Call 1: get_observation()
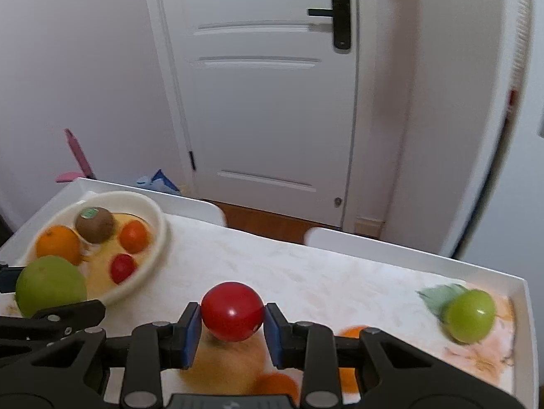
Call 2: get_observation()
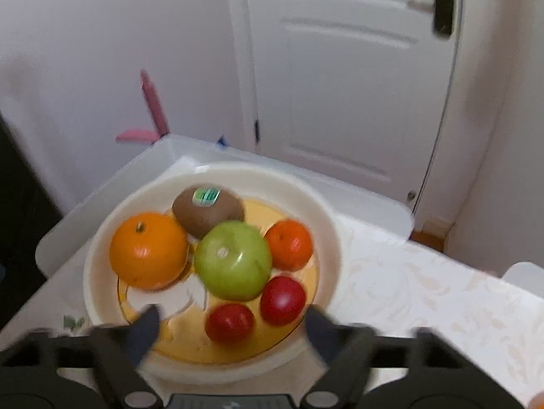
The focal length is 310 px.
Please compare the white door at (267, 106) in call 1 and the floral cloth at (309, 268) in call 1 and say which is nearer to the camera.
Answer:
It looks like the floral cloth is nearer.
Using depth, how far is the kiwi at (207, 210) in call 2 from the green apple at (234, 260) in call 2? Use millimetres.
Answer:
I get 59 millimeters.
